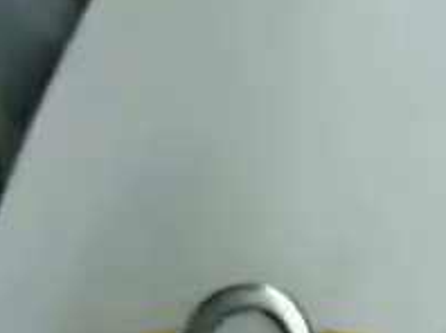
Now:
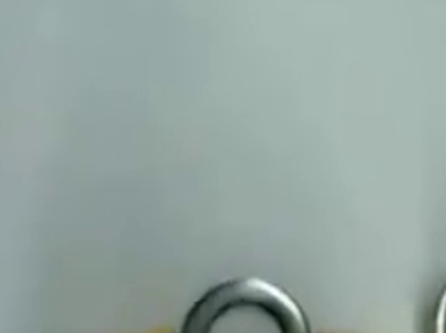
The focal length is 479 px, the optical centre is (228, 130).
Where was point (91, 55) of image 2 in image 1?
[303, 75]
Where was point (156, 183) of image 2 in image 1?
[359, 226]
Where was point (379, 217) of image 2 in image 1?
out of view
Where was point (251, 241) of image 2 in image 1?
[436, 301]
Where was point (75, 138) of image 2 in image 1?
[280, 160]
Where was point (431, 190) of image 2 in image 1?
out of view
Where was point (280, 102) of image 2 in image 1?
out of view
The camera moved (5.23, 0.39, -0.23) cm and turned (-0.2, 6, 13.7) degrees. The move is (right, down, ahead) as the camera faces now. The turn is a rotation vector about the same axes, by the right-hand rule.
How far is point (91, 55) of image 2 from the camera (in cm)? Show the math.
Match in image 1: (303, 75)
Lens distortion: too large to triangulate
Estimated depth ≈ 16.4 cm
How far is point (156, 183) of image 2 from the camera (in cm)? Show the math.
Match in image 1: (359, 226)
Lens distortion: too large to triangulate
Estimated depth ≈ 14.4 cm
